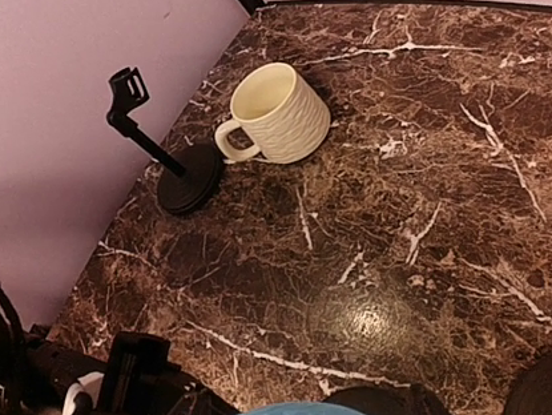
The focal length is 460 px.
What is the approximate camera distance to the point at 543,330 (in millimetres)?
322

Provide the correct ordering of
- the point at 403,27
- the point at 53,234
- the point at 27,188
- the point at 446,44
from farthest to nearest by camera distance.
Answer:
the point at 53,234 > the point at 27,188 > the point at 403,27 > the point at 446,44

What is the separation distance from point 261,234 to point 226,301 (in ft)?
0.285

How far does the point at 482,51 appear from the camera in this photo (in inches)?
19.07

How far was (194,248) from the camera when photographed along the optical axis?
0.577 m

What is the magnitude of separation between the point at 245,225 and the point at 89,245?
0.345 metres

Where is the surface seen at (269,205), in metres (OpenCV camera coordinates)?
(-0.008, -0.002, 0.545)

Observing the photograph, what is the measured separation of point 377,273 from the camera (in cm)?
43.0

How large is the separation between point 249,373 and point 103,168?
17.65 inches

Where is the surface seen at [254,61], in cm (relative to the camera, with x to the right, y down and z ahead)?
(-3.6, -23.4, 71.1)

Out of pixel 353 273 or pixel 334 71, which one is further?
pixel 334 71

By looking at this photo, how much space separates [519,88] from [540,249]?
0.189 metres

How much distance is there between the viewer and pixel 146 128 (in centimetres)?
76.9

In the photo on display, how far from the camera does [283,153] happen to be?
54.1cm

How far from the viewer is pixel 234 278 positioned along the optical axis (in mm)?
520

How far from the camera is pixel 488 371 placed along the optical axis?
33.1 cm

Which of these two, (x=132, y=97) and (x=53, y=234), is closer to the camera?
(x=132, y=97)

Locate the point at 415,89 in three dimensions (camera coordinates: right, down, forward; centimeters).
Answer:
(16.5, -13.9, 51.1)

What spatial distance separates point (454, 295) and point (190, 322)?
30.1cm

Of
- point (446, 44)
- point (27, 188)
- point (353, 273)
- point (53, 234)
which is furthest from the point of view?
point (53, 234)

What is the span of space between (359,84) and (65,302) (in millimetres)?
557

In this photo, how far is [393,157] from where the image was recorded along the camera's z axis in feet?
1.589

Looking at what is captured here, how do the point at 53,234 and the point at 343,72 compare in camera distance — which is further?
the point at 53,234
